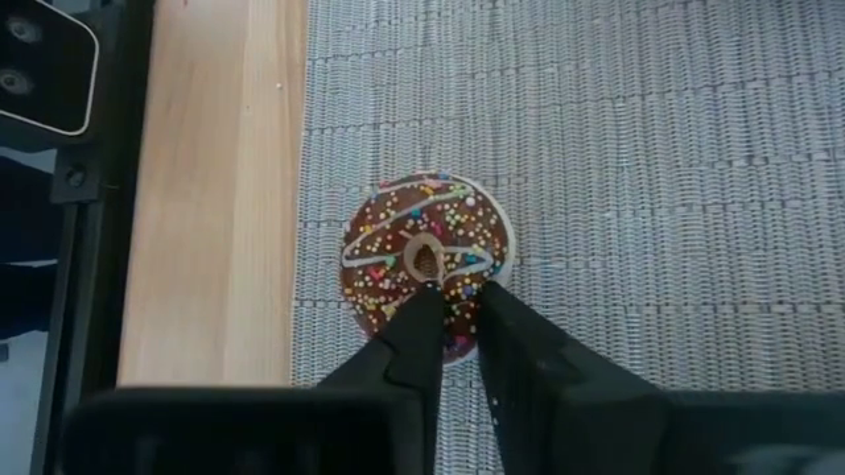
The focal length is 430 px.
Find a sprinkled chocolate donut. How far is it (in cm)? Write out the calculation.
Location: (429, 231)
Edge pixels: (346, 232), (485, 280)
Size in pixels = √((485 - 346)² + (280 - 232)²) = 147 px
True size ≈ 3.7 cm
Distance from the camera = focal length × true size / size in pixels = 430 × 3.7 / 147 = 10.8 cm
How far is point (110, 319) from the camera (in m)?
0.15
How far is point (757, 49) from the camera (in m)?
0.10
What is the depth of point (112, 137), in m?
0.15
